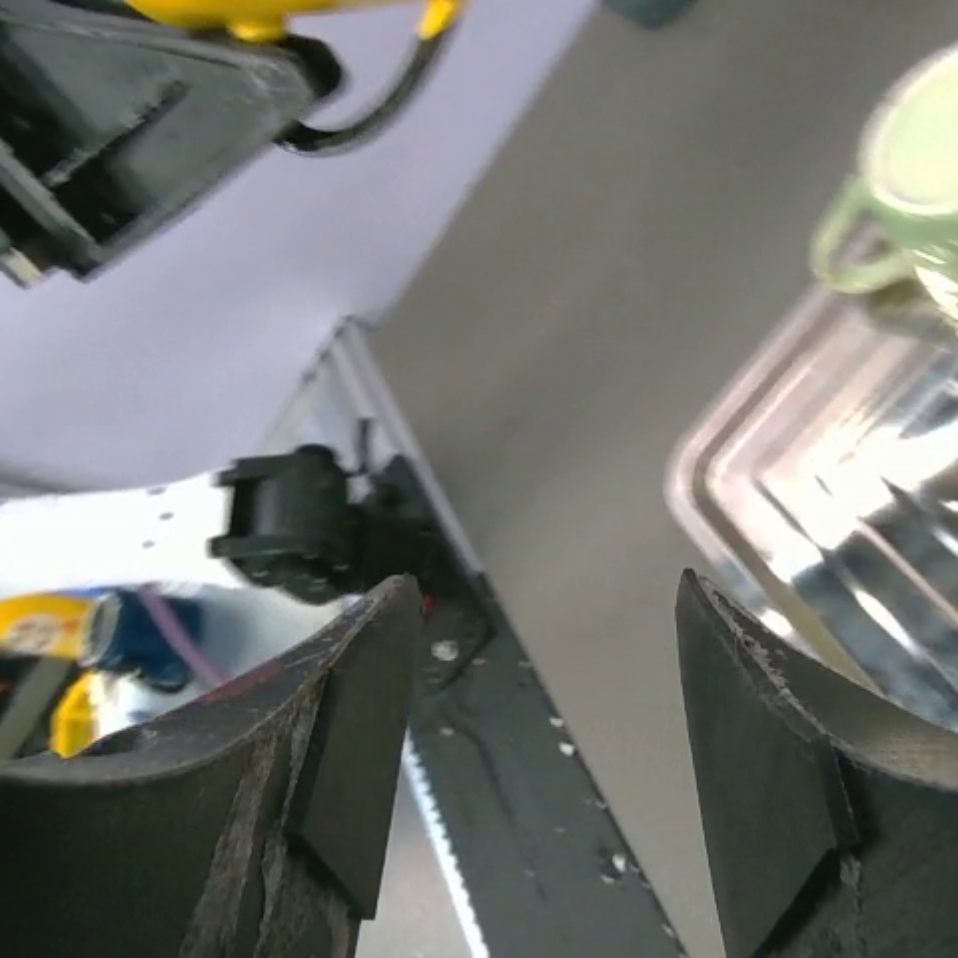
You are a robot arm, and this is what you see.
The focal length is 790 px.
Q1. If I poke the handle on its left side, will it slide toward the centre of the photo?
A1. no

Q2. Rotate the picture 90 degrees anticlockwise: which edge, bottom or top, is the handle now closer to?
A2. top

